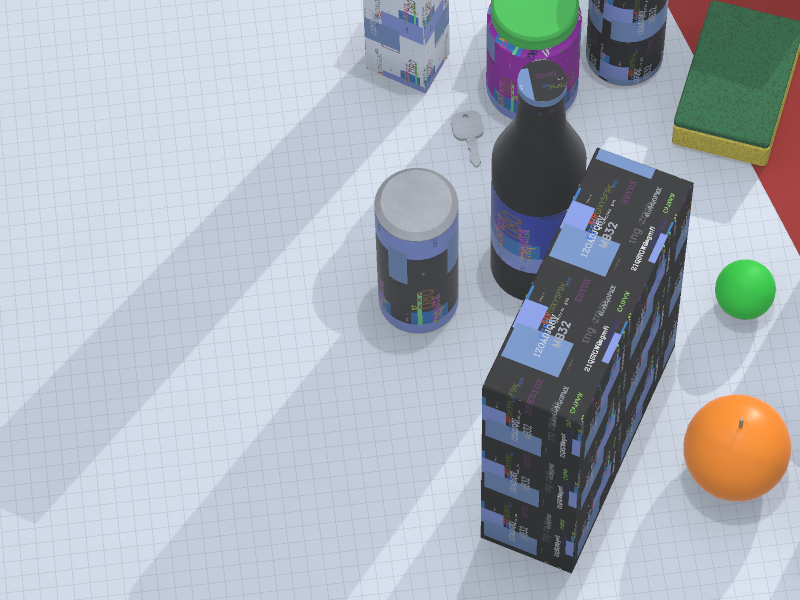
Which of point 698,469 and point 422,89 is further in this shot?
point 422,89

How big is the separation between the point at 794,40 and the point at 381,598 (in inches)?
19.08

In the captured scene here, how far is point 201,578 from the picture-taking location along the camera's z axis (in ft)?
7.360

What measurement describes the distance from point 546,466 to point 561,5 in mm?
352

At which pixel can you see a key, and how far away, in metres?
[468,132], 2.391 metres

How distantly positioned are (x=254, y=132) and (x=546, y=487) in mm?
389

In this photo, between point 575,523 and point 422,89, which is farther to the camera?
point 422,89

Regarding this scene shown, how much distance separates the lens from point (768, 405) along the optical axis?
2239mm

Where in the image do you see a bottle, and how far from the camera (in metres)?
[532,177], 2.200 metres

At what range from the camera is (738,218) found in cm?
236.0

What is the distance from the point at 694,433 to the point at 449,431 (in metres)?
0.165

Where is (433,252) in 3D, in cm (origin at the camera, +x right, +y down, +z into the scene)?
(2.1, -3.0, 222.5)

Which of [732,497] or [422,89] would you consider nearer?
[732,497]

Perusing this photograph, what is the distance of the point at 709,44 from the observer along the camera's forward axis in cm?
238.9

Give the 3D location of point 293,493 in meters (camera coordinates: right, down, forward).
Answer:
(-0.069, 0.125, 2.270)

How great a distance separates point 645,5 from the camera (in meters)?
2.319

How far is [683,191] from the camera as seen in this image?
2121mm

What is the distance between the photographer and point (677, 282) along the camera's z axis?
2215 millimetres

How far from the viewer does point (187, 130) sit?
239.9 cm
